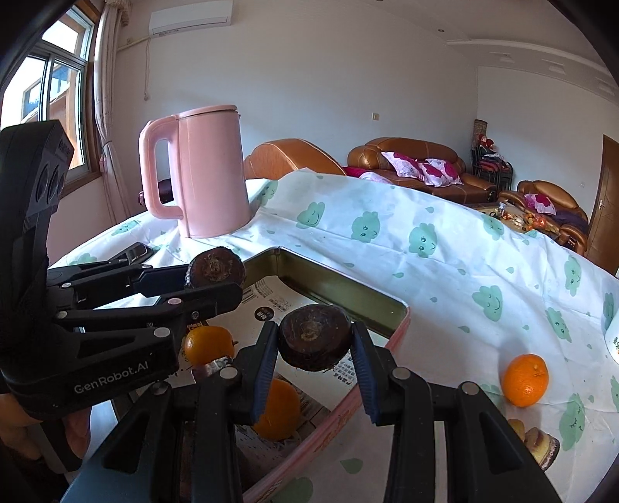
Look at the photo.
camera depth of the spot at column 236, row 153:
34.5 centimeters
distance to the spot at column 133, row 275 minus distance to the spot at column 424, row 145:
-251.2 centimeters
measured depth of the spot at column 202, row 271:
14.0 centimeters
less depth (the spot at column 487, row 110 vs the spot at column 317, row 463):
the spot at column 317, row 463
